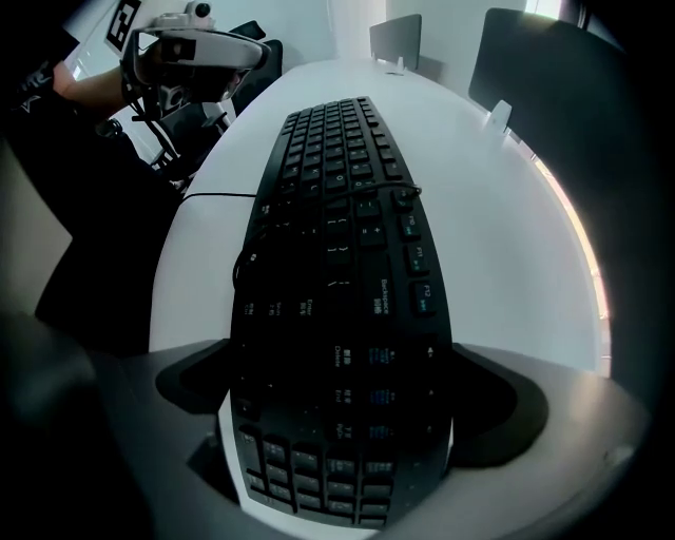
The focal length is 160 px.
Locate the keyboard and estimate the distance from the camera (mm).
[338, 210], 117 mm
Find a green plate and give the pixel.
This image doesn't seem to have a green plate in it.
